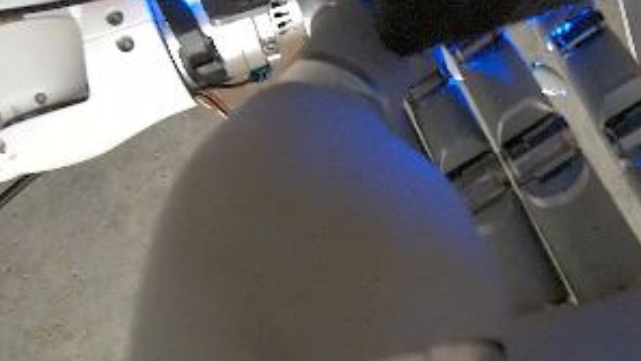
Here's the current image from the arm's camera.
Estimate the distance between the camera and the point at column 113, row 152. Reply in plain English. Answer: Its depth is about 76.8 cm.
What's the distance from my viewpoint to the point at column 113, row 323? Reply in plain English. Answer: The depth is 74.1 cm.
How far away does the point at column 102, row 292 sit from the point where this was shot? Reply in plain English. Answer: Somewhere near 74.5 cm.
